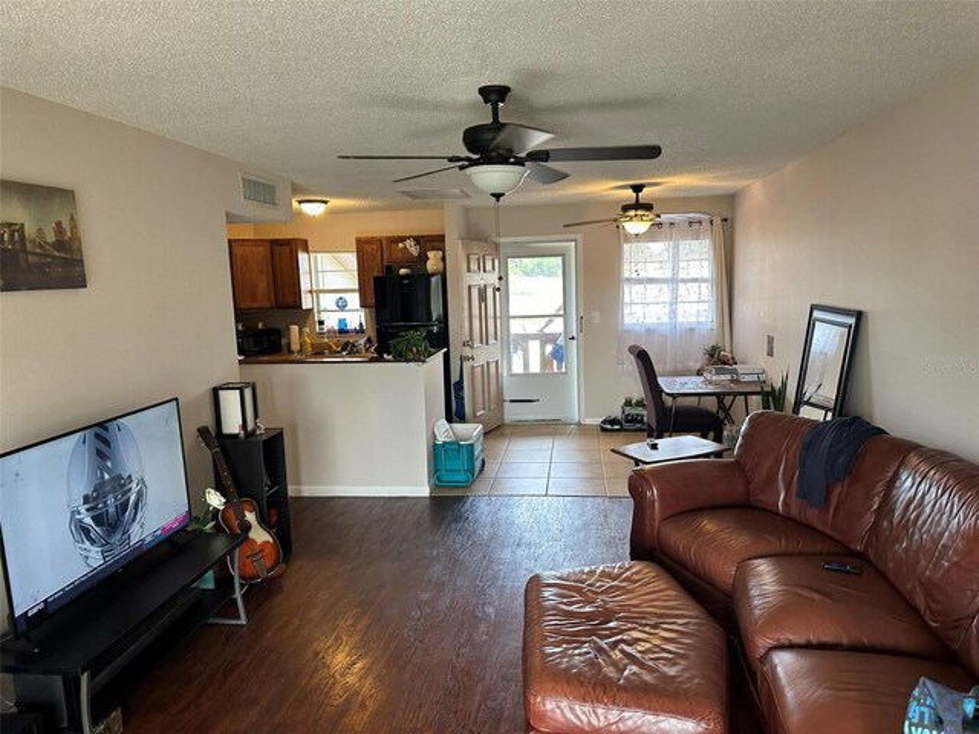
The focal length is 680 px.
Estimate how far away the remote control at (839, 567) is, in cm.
252.9
